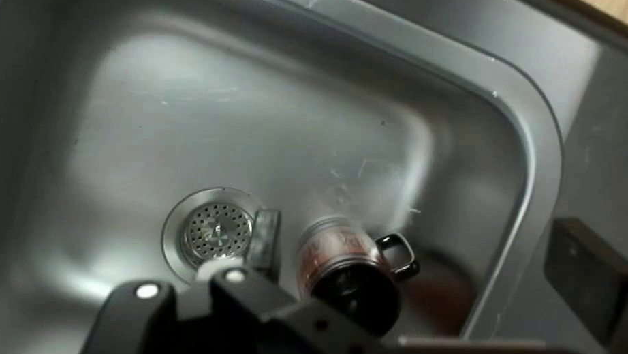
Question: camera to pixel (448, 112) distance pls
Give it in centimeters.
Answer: 50.5 cm

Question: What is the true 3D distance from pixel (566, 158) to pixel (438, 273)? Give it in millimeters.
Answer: 173 mm

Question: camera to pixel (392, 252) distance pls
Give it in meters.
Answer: 0.523 m

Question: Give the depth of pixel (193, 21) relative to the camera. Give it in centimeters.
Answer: 46.6 cm

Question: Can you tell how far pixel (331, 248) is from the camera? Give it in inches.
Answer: 19.2 in

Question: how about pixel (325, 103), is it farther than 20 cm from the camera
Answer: yep

